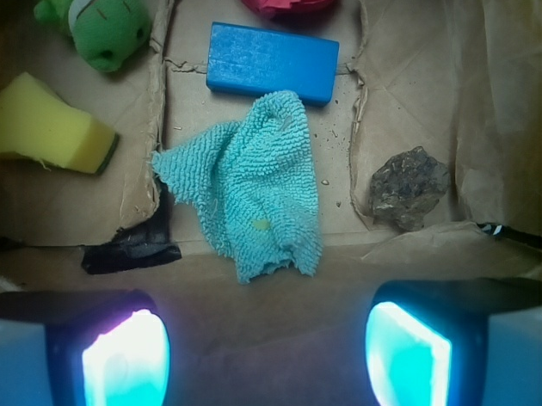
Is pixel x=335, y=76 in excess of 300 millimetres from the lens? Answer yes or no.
no

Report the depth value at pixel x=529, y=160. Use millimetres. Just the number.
116

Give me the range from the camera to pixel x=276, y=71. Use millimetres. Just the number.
136

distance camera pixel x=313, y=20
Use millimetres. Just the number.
149

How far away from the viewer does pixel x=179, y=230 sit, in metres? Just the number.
0.151

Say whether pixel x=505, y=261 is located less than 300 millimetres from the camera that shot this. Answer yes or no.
yes

